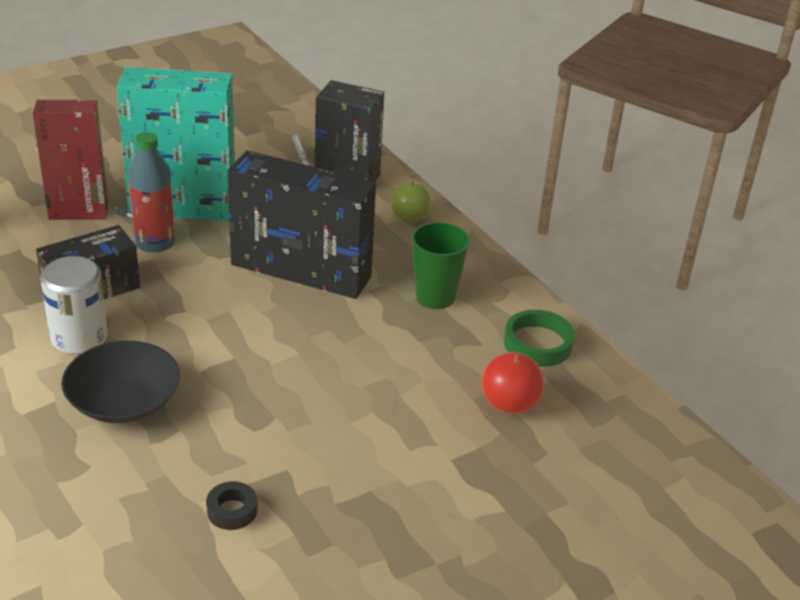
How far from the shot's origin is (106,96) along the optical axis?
6.940 ft

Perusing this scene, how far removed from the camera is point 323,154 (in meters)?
1.90

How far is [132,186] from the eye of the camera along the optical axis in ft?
5.57

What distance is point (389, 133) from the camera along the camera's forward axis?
3.40 metres

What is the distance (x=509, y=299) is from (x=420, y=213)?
0.701ft

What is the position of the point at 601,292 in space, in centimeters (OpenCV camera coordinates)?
(48.0, -1.8, 286.2)

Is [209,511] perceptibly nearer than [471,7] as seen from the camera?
Yes

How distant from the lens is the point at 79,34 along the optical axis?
3.77 meters

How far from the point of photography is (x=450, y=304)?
1.70 m

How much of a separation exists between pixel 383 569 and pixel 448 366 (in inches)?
13.94

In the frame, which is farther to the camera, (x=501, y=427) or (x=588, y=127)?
(x=588, y=127)

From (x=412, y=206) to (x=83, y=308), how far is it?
1.756ft

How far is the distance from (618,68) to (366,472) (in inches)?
64.16

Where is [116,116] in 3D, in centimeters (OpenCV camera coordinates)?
(-48.6, -31.5, 206.2)

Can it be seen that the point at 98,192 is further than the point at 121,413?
Yes

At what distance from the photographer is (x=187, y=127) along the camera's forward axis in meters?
1.73

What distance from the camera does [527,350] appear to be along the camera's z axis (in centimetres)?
159.4
